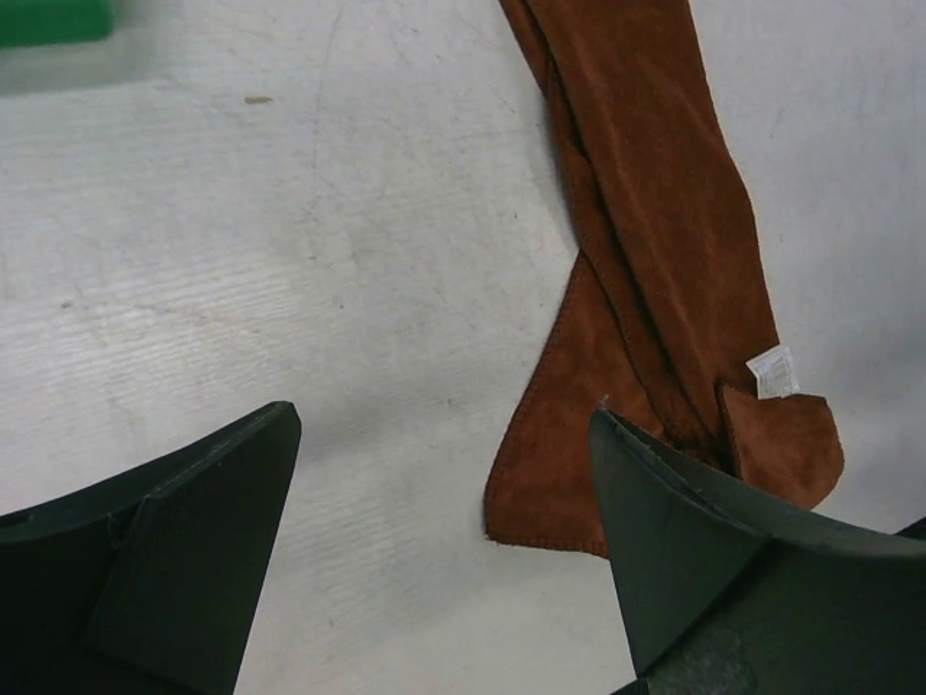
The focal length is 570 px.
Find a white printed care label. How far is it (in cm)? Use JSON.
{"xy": [773, 368], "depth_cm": 32.1}
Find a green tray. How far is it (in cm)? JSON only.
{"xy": [31, 22], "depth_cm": 21.4}
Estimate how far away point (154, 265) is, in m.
0.244
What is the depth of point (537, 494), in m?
0.296
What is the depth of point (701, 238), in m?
0.332
